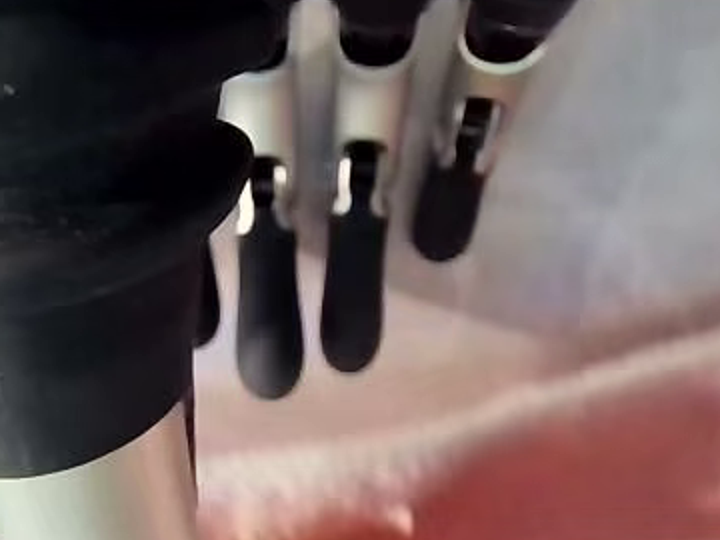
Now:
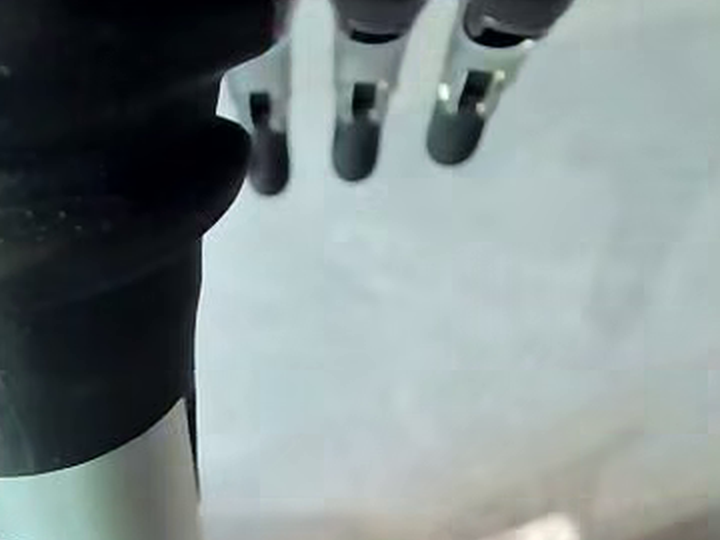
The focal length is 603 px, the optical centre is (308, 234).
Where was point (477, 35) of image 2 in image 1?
on the gripper
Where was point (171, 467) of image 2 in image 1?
on the gripper
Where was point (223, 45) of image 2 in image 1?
on the gripper
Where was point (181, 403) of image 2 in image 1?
on the gripper
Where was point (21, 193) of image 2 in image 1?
on the gripper
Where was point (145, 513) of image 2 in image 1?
on the gripper
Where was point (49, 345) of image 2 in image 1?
on the gripper
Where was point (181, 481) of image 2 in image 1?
on the gripper
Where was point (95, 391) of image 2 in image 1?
on the gripper
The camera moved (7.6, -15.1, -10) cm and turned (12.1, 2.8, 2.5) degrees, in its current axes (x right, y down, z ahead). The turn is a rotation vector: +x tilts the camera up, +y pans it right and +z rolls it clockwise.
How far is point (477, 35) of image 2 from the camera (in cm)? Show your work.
In image 1: it moves with the camera, so can't triangulate
Estimated depth ≈ 12.1 cm
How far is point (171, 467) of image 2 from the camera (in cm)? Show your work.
In image 1: it moves with the camera, so can't triangulate
Estimated depth ≈ 8.0 cm
